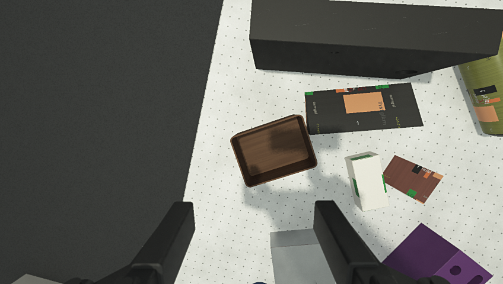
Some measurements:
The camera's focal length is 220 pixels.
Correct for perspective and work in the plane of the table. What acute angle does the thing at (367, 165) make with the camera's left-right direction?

roughly 75 deg

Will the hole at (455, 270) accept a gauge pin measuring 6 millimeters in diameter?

yes

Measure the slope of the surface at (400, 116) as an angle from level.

roughly 24 deg

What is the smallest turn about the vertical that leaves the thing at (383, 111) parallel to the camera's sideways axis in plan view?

roughly 5 deg

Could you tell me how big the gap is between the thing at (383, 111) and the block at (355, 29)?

roughly 5 millimeters

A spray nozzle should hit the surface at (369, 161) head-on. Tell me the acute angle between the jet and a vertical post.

roughly 1 deg

